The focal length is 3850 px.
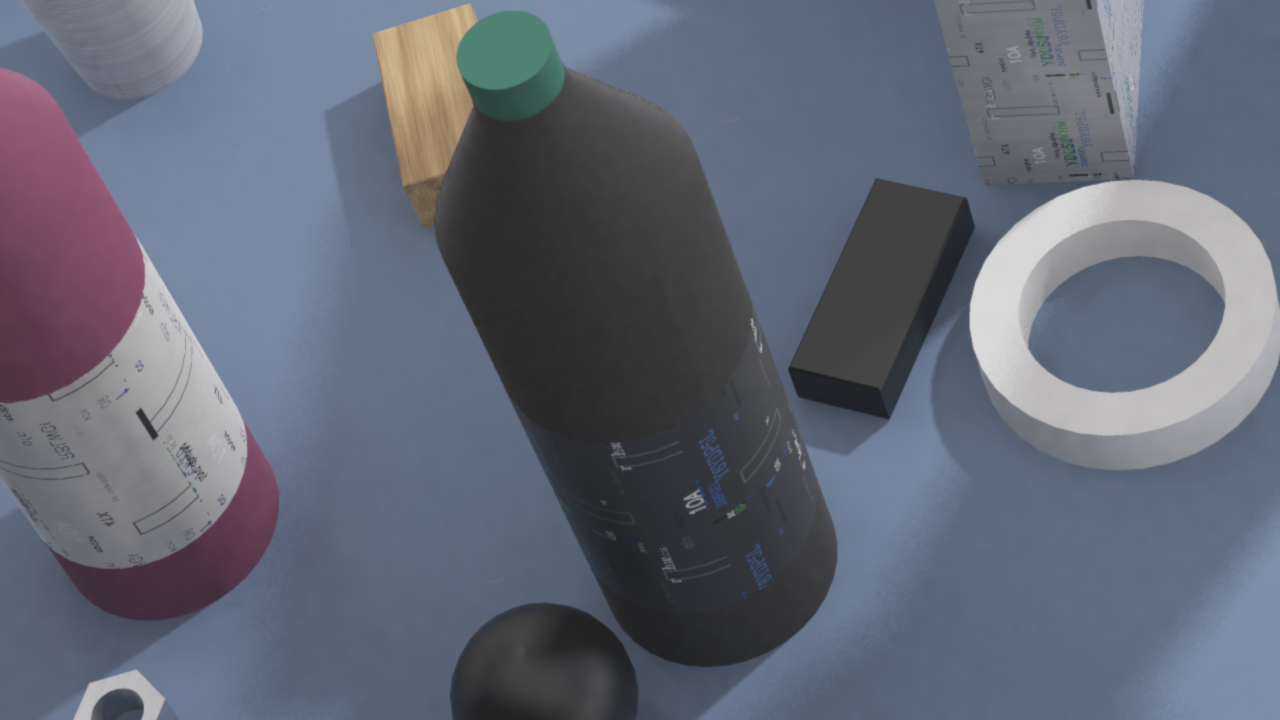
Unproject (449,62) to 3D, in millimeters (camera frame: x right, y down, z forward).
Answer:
(-76, -119, 1538)

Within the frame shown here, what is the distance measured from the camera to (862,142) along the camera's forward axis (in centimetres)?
150.6

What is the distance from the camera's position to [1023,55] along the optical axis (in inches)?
55.42

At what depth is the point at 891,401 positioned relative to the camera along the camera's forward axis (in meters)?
1.43

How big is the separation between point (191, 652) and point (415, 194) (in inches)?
8.03

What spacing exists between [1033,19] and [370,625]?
0.33 m

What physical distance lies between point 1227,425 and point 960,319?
115 mm

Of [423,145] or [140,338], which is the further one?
[423,145]

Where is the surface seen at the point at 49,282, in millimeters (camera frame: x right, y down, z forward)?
(-198, -26, 1293)

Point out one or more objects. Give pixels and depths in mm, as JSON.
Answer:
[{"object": "bottle", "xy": [631, 352], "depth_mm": 1226}]

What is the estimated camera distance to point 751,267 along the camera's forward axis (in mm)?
1485

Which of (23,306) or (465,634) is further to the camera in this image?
(465,634)

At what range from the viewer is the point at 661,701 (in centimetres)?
138.9

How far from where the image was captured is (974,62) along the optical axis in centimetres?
141.5

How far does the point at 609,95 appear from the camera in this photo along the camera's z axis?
1.20m

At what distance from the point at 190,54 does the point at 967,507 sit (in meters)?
0.41

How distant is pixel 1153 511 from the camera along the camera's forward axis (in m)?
1.39

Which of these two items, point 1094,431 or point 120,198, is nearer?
point 1094,431
